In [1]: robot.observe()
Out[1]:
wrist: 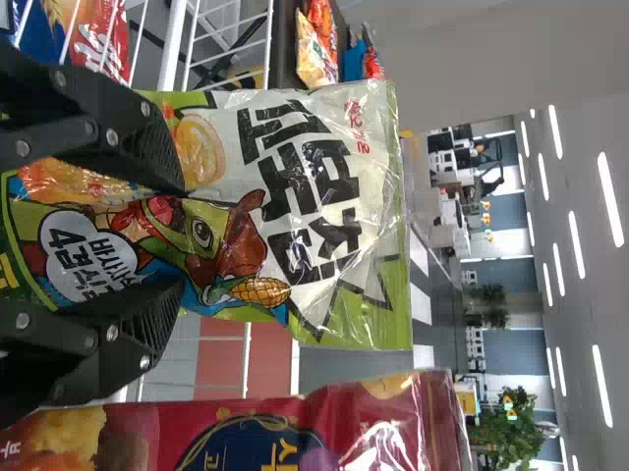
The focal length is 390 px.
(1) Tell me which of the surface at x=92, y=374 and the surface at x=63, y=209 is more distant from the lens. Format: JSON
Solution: {"estimate": "surface at x=63, y=209"}
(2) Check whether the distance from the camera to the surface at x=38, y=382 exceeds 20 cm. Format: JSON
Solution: {"estimate": false}
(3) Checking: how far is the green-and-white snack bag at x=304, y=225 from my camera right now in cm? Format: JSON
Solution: {"estimate_cm": 17.6}
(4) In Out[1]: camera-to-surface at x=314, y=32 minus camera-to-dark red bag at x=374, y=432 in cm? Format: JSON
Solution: {"estimate_cm": 86.8}
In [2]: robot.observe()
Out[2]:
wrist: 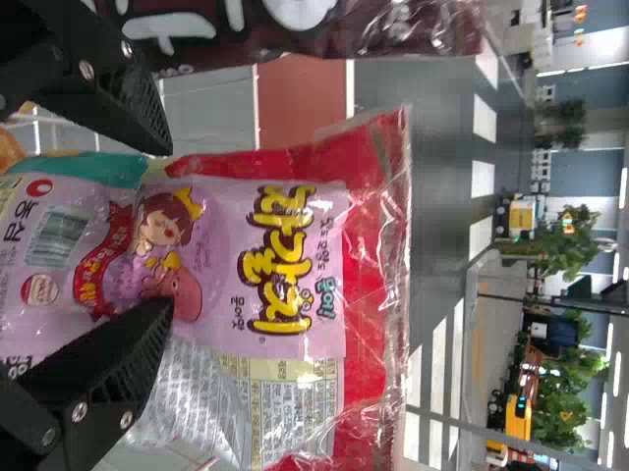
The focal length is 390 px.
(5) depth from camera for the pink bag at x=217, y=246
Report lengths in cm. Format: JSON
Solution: {"estimate_cm": 14.1}
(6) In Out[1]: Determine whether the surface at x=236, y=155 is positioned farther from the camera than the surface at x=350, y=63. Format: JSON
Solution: {"estimate": false}
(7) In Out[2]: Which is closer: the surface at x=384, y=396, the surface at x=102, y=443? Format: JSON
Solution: {"estimate": "surface at x=102, y=443"}
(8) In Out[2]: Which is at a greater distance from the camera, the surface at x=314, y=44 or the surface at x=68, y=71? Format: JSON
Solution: {"estimate": "surface at x=314, y=44"}
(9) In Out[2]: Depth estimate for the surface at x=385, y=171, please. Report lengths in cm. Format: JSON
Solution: {"estimate_cm": 15.6}
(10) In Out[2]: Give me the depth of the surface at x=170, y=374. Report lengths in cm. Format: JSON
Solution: {"estimate_cm": 15.0}
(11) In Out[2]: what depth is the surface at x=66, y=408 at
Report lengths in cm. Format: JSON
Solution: {"estimate_cm": 8.8}
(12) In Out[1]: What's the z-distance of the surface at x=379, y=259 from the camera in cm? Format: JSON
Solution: {"estimate_cm": 18.5}
